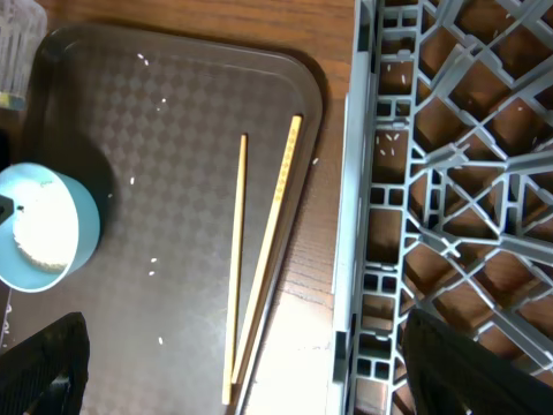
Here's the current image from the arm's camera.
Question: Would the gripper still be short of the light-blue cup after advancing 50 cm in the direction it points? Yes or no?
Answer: no

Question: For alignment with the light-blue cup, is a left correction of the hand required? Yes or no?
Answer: yes

